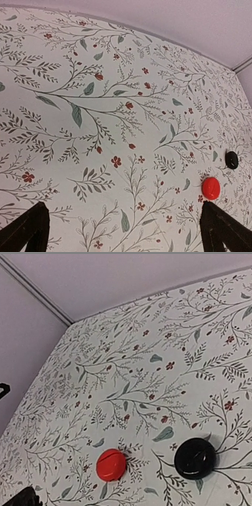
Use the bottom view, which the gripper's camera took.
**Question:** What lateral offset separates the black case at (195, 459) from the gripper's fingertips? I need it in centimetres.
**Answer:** 5.7 cm to the right

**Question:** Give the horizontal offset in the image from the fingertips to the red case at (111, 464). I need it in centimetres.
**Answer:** 4.4 cm to the left

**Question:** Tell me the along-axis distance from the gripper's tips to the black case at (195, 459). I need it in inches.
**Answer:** 5.2 in

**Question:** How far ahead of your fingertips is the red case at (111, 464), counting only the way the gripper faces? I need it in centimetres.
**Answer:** 18.4 cm

